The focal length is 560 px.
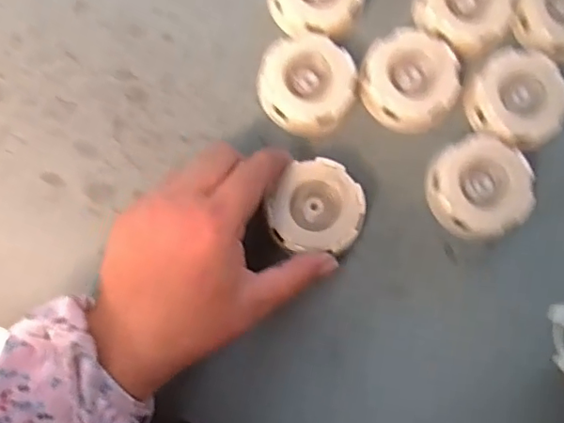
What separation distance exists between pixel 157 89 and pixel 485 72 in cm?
21.8

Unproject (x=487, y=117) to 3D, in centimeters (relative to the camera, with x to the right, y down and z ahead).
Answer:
(13.3, -6.1, 36.0)

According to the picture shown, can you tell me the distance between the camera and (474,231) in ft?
1.119

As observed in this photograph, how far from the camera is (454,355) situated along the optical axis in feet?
1.115

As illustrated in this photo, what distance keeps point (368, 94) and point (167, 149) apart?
0.450 ft

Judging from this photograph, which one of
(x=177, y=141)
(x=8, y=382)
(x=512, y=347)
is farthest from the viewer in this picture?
(x=177, y=141)

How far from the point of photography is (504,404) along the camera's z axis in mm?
331

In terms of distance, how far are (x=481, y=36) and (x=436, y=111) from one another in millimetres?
64

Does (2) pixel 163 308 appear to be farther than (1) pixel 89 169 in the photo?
No

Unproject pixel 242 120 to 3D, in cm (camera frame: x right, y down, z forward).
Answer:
(-2.7, -6.1, 37.3)

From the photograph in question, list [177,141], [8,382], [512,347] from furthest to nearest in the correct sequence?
[177,141] > [512,347] > [8,382]

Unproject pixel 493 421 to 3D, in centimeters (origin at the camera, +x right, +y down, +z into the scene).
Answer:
(12.7, 12.5, 33.2)

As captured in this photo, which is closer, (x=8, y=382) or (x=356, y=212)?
(x=8, y=382)

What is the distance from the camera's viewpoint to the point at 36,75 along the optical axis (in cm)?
37.5

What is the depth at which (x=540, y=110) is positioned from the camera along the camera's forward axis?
0.354 metres

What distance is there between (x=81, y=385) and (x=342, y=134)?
218 mm

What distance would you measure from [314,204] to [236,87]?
3.89 inches

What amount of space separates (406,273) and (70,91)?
25.3cm

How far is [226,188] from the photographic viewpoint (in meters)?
0.297

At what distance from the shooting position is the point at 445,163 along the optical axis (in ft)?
1.143

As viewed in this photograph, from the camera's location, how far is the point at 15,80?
1.225 feet

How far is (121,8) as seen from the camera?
385 mm

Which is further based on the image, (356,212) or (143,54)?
(143,54)
